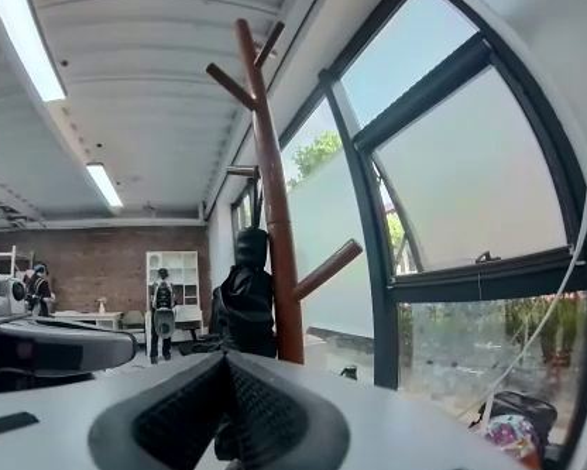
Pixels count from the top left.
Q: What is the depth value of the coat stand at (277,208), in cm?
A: approximately 26.9 cm
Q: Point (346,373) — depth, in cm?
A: approximately 114.9 cm
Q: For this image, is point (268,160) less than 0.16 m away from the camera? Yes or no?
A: no
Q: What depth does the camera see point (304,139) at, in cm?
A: approximately 185.5 cm
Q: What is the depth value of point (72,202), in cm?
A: approximately 243.1 cm
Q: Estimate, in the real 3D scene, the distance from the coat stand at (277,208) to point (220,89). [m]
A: approximately 1.980 m
